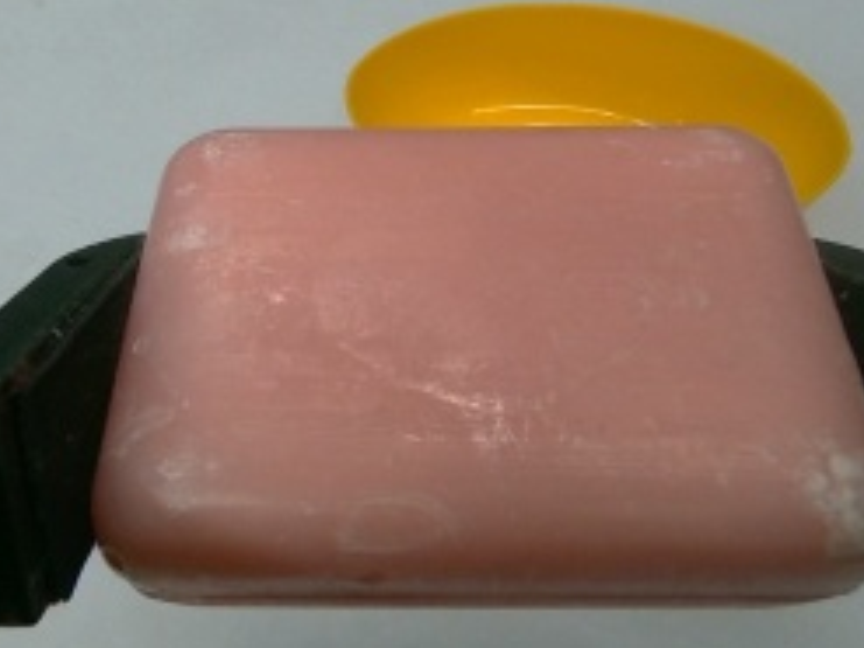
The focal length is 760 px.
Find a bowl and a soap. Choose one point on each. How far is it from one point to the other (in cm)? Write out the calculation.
Bowl: pixel (592, 75), depth ≈ 22.3 cm
Soap: pixel (487, 355), depth ≈ 7.2 cm
Gap in the image plane ≈ 7.8 cm
Depth gap = 22.3 - 7.2 = 15.1 cm
Straight-line distance = √(gap in the image plane² + depth gap²) = √(7.8² + 15.1²) = 17.0 cm
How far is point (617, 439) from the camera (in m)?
0.067
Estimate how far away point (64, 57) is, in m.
0.328
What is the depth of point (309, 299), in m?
0.076
